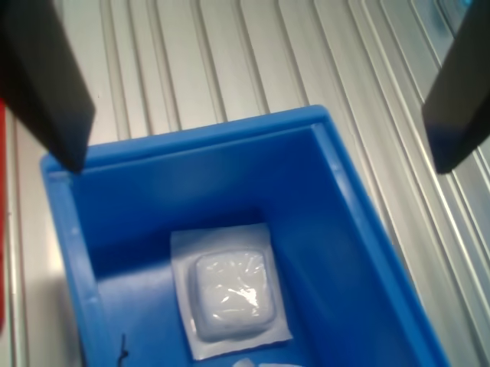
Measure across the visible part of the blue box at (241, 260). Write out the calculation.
True span: about 14.9 cm
Edge pixels: (70, 292), (385, 234)
Apparent span = sqrt((385 - 70)^2 + (292 - 234)^2) = 320 px
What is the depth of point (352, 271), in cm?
25.3
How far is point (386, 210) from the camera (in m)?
0.40
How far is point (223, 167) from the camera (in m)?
0.26
